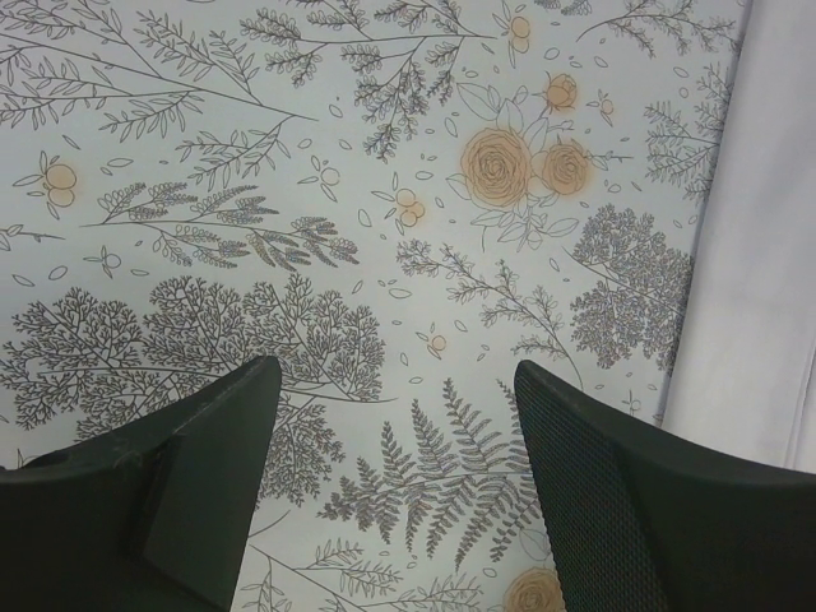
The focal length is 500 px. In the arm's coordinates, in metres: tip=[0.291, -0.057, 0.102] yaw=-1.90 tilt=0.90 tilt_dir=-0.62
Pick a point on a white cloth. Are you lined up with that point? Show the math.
White cloth: pixel (741, 392)
Going straight down, the gripper lands at: (332, 343)
Gap right in the image ≈ 0.263 m
Gap up in the image ≈ -0.037 m
Image right, in the arm's axes = (cos(yaw), sin(yaw)) = (cos(-1.90), sin(-1.90)) = (-0.323, -0.946)
Image up, in the arm's axes = (-sin(yaw), cos(yaw)) = (0.946, -0.323)
Move = gap right × image right + gap up × image up = 0.263 × (-0.323, -0.946) + (-0.037) × (0.946, -0.323) = (-0.120, -0.237) m
Goal = tip + move = (0.291, -0.057) + (-0.120, -0.237) = (0.171, -0.294) m
Length of the move = √((-0.120)² + (-0.237)²) = 0.266 m
Lined up (within 0.02 m)? 0.266 ≥ 0.02, so no
